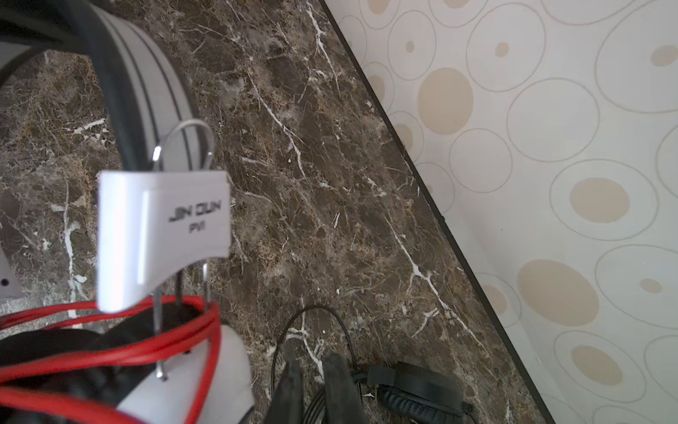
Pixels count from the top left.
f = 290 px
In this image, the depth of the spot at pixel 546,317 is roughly 20.1 in.
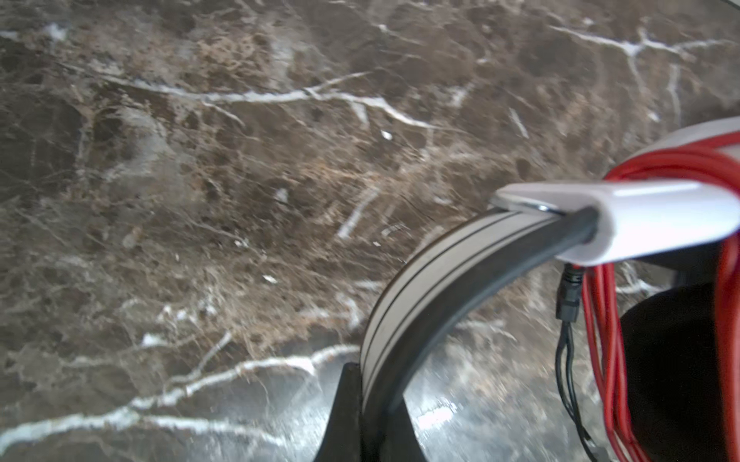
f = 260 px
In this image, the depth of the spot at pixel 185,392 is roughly 5.9 in.
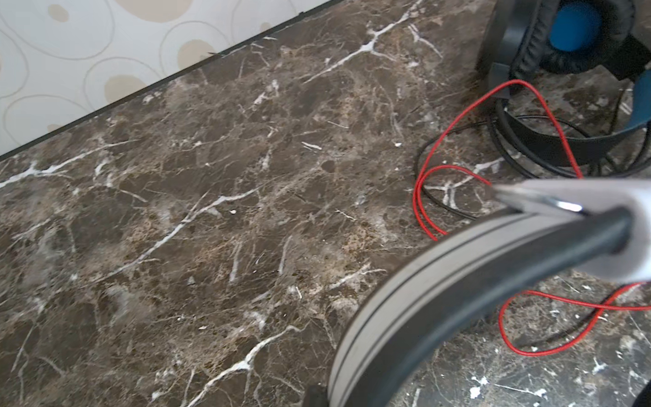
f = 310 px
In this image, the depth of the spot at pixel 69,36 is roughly 15.6 in.
